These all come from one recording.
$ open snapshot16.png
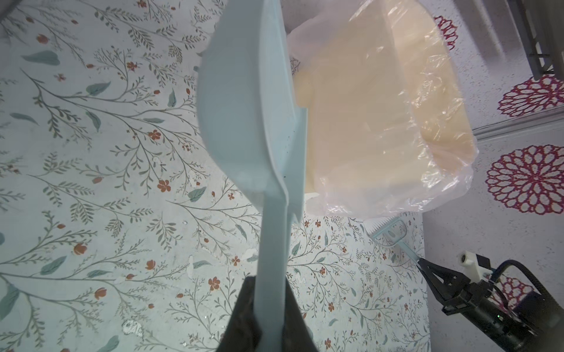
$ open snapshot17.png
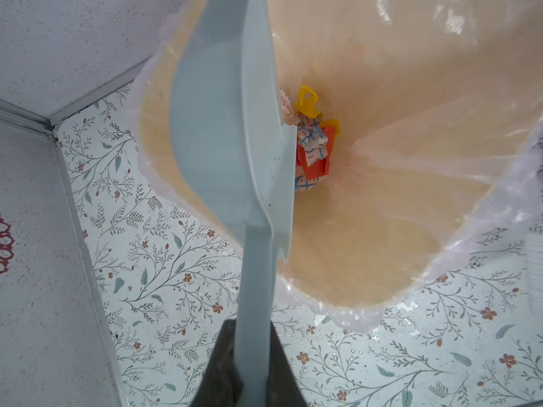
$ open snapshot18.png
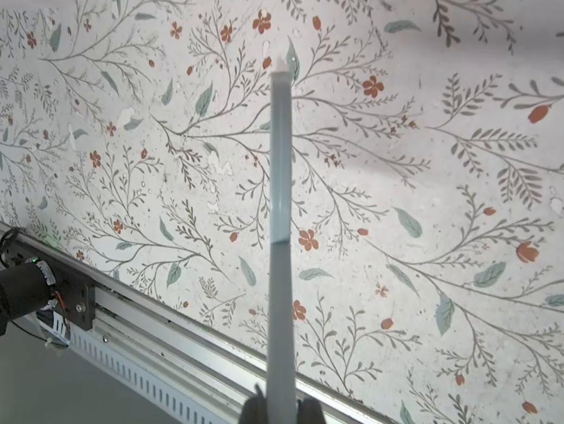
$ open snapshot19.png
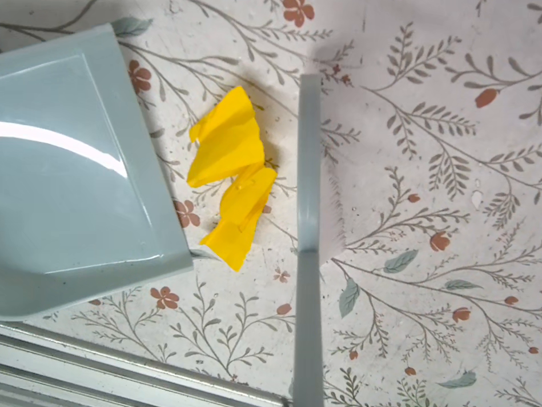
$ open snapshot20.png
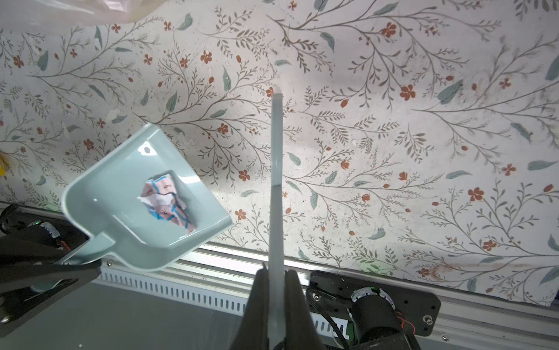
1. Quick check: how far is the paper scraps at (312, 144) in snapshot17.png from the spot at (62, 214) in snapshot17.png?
My estimate is 22.3 inches.
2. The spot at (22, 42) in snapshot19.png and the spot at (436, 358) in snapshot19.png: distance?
roughly 11.9 inches
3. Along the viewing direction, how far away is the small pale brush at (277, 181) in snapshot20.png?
It's roughly 5.4 inches from the lens.
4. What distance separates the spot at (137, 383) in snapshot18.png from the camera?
The spot at (137, 383) in snapshot18.png sits about 18.3 inches away.
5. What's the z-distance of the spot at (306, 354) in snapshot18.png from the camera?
Its depth is about 13.0 inches.
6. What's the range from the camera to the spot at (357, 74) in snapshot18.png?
Its depth is about 10.4 inches.
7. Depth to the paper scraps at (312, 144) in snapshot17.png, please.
Depth: 12.1 inches.
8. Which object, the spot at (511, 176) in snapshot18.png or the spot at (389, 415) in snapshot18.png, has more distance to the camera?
The more distant is the spot at (389, 415) in snapshot18.png.
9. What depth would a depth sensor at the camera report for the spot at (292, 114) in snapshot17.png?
Depth: 12.9 inches.
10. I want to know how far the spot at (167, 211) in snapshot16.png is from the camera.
Approximately 11.8 inches.
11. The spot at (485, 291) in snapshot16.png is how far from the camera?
Somewhere near 15.7 inches.
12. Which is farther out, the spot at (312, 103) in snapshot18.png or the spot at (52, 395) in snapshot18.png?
The spot at (52, 395) in snapshot18.png lies farther out.
